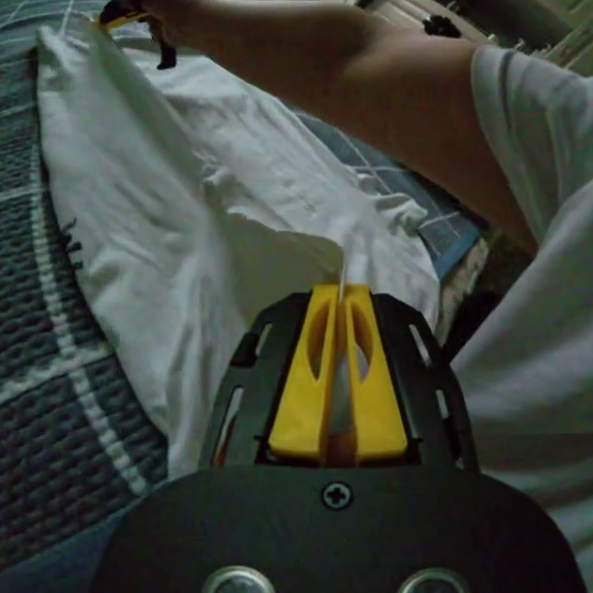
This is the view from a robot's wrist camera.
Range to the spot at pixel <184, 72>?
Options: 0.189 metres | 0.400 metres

0.400 metres

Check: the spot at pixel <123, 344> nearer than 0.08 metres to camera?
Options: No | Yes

No

